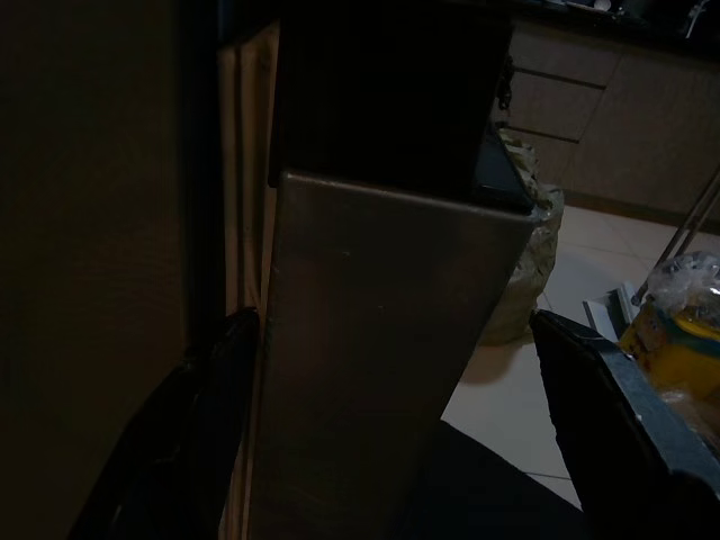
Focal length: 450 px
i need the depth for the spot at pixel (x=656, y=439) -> Looks like 63 mm.
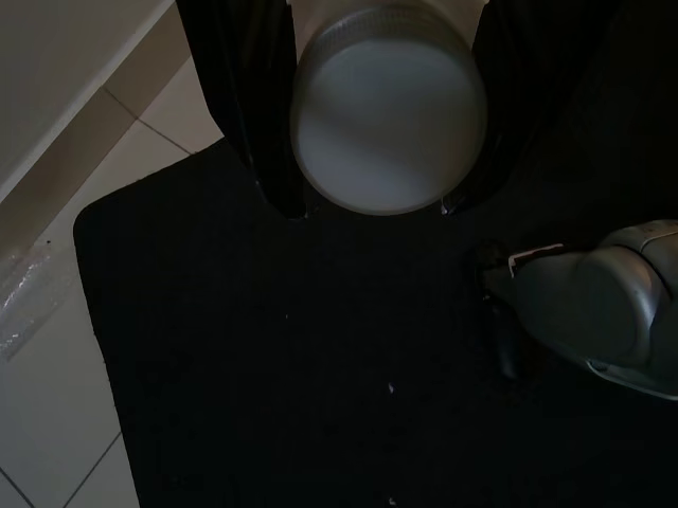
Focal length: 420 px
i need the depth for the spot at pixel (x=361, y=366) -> Looks like 553 mm.
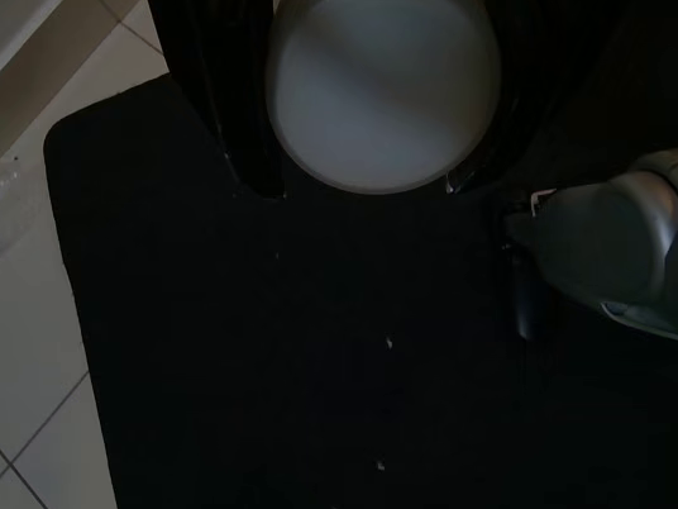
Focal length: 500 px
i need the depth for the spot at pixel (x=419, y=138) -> Looks like 79 mm.
